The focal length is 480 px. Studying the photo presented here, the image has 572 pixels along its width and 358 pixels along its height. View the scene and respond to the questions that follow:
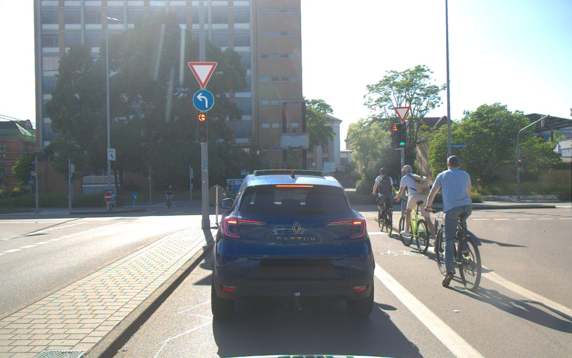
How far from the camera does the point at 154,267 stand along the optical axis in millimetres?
7590

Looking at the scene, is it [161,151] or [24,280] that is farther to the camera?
[161,151]

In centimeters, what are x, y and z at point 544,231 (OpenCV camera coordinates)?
(719, 148, 1360)

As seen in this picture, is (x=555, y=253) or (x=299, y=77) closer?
(x=555, y=253)

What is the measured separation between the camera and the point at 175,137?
173ft

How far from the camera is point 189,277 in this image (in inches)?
294

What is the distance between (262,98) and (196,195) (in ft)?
107

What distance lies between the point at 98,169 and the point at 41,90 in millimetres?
32518

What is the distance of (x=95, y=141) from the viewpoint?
51.8 m

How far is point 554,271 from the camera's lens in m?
8.18

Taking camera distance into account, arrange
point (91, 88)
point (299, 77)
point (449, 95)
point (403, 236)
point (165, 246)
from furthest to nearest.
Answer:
point (299, 77), point (91, 88), point (449, 95), point (403, 236), point (165, 246)

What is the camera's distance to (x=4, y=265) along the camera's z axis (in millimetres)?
9139

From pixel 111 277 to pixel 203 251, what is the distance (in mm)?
2557

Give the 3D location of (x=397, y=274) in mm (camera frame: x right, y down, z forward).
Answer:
(1721, 1515, 7741)

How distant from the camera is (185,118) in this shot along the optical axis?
51.7 meters

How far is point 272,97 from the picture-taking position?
79642 mm

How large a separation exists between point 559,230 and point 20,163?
78381mm

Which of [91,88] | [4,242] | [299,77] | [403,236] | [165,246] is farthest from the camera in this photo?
[299,77]

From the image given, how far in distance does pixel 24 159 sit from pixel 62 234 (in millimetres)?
68999

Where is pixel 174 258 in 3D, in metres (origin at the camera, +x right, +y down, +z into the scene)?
(-2.07, 1.39, 8.56)

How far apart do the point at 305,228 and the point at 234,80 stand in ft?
172

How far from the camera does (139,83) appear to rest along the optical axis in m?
49.0
